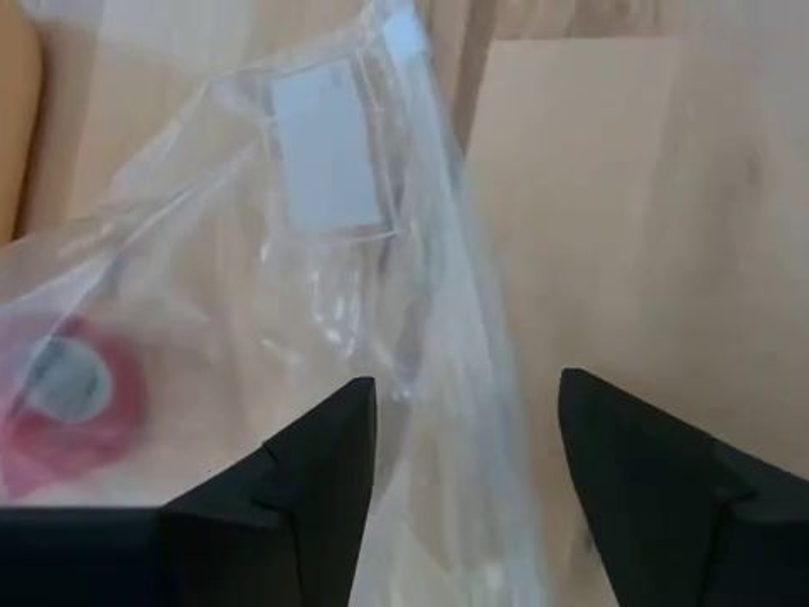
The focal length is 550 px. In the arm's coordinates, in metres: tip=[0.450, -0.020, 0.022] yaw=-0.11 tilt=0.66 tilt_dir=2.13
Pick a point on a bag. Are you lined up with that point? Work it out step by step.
Bag: pixel (378, 304)
Spot straight below the gripper: (501, 402)
Gap right in the picture ≈ -0.033 m
Gap up in the picture ≈ 0.026 m
Picture right, in the arm's axes = (cos(yaw), sin(yaw)) = (cos(-0.11), sin(-0.11)) = (0.994, -0.110)
Picture up, in the arm's axes = (-sin(yaw), cos(yaw)) = (0.110, 0.994)
Move = gap right × picture right + gap up × picture up = -0.033 × (0.994, -0.110) + 0.026 × (0.110, 0.994) = (-0.030, 0.029) m
Goal = tip + move = (0.450, -0.020) + (-0.030, 0.029) = (0.420, 0.009) m
Distance to move = √((-0.030)² + 0.029²) = 0.042 m
Lined up (within 0.02 m)? 0.042 ≥ 0.02, so no
